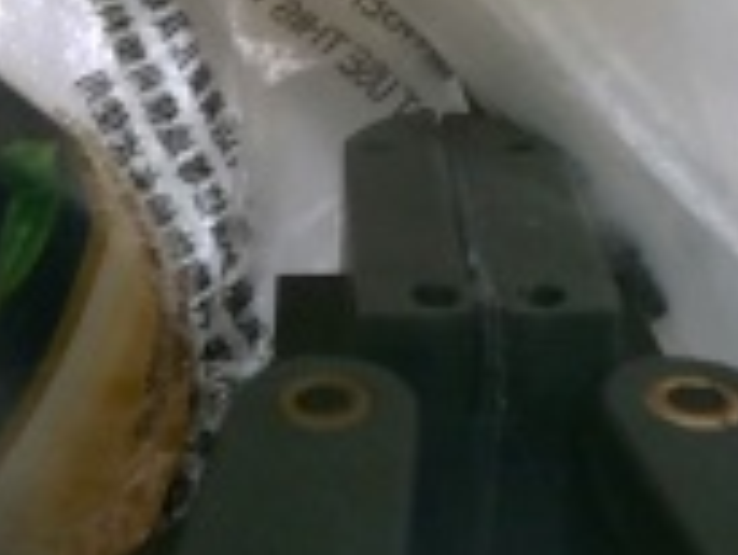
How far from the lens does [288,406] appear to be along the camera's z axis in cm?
7.2

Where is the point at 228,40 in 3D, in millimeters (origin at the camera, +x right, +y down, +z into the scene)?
(-17, -28, 137)

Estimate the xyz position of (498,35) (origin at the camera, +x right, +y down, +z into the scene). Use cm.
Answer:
(1.3, -2.5, 12.1)

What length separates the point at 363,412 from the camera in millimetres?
72

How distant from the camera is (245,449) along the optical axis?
0.068m

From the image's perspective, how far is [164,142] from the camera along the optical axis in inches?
5.21

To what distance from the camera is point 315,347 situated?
8.6cm

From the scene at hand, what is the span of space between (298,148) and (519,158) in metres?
0.036

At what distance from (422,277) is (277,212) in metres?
0.052

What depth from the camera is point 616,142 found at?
12.0 centimetres

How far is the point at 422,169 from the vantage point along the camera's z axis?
104 mm

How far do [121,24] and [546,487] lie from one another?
8.0 centimetres

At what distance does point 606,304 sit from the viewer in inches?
3.21

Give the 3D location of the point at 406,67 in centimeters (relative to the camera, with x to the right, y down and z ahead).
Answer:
(0.4, -2.4, 13.2)

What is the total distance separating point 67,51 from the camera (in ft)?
0.436
